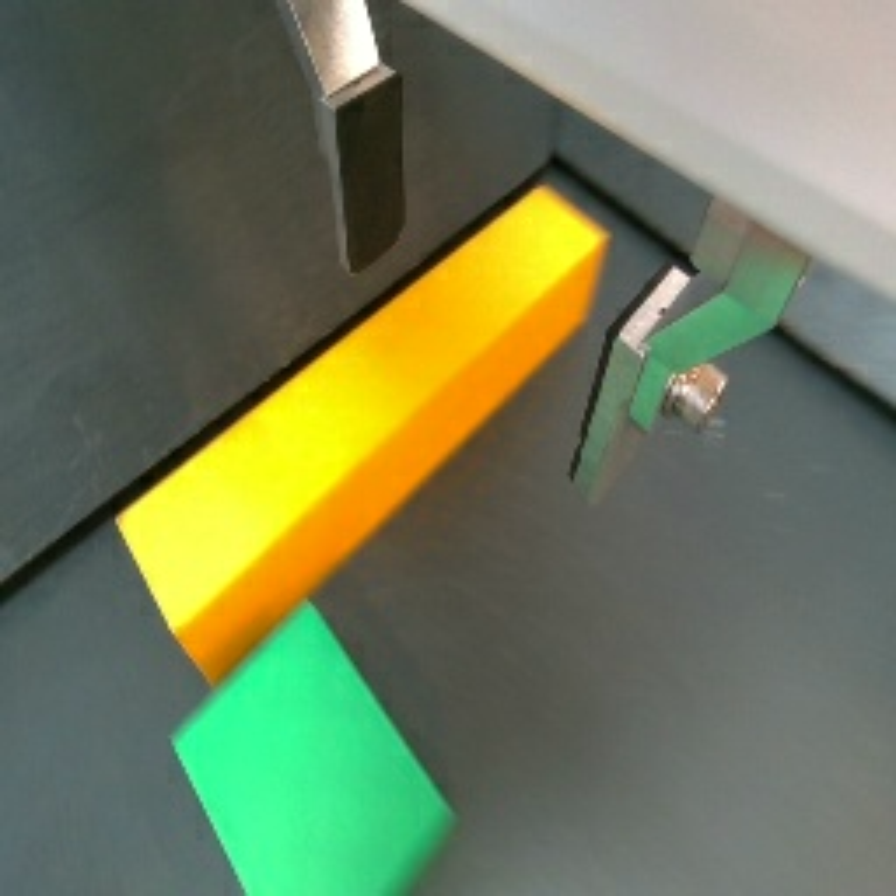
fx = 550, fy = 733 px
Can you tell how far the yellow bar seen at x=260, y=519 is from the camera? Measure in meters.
I'd estimate 0.167 meters.
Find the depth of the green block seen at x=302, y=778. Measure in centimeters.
14.0 centimeters from the camera.
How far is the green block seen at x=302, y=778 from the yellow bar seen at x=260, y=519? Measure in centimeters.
I get 5.8 centimeters.
